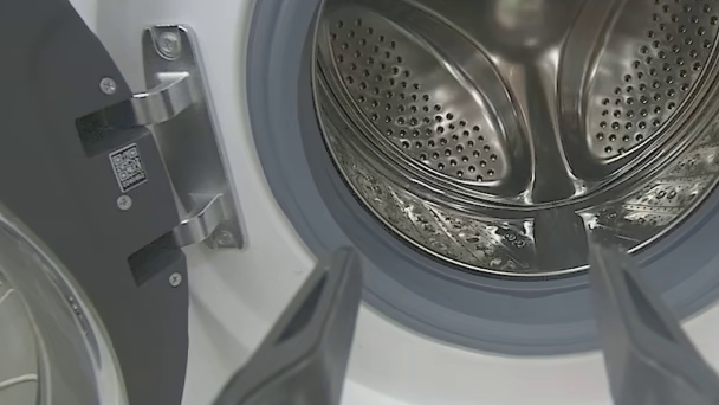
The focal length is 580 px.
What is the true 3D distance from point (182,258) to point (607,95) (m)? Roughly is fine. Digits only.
0.54
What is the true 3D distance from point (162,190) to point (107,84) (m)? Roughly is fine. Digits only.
0.06
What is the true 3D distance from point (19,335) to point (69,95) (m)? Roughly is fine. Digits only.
0.11
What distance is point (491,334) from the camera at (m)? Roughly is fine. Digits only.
0.41
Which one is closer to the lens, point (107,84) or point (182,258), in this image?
point (107,84)
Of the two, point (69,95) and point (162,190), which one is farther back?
point (162,190)
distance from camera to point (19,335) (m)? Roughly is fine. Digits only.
0.27
